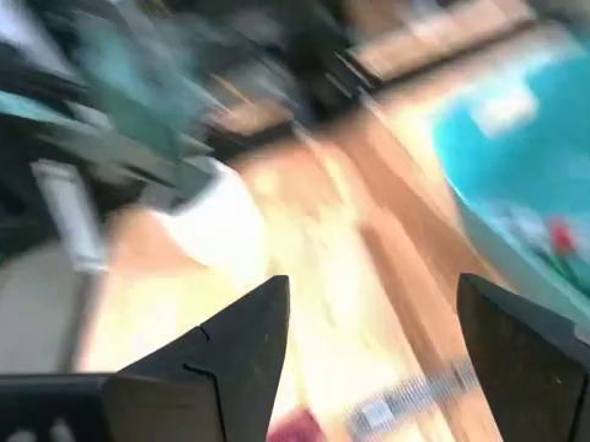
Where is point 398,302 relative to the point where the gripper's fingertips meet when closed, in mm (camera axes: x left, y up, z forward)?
(-65, -51, 224)

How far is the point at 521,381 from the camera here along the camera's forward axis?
0.071 metres

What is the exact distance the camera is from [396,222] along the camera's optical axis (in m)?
0.394

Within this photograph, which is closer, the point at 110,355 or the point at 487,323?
the point at 487,323

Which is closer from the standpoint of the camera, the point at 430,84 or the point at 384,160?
the point at 384,160

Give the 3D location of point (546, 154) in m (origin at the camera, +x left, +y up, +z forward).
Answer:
(-0.234, 0.062, 0.346)

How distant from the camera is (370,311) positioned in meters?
0.337

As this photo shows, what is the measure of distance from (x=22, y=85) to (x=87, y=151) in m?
0.204

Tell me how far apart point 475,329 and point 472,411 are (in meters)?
0.206

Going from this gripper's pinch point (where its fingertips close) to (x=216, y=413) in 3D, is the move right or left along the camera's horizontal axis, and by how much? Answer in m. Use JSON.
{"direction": "left", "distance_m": 0.035}

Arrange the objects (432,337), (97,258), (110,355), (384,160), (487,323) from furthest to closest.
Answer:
(97,258) > (384,160) > (110,355) > (432,337) > (487,323)

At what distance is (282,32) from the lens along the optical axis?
1.699 ft

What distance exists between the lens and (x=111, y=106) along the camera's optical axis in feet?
1.147

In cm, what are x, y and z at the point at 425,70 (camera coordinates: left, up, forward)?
(-19.2, 22.0, 56.6)

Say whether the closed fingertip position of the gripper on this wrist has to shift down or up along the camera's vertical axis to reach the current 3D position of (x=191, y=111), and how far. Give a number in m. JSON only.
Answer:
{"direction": "up", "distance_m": 0.119}

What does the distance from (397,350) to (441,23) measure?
0.566 m

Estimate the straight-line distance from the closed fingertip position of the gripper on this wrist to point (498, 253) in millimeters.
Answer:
208

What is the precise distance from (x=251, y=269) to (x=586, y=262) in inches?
12.02

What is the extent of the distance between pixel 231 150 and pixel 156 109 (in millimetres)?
210

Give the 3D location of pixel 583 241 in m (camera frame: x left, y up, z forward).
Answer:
(-0.229, -0.016, 0.292)

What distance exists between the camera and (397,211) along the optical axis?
404mm

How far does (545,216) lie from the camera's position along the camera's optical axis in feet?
1.066

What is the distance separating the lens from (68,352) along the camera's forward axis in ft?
1.460

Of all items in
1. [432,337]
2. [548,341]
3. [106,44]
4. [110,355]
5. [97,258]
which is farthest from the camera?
[97,258]

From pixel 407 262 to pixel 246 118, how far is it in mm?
398

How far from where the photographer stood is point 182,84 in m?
0.364

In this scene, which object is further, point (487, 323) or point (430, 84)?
point (430, 84)
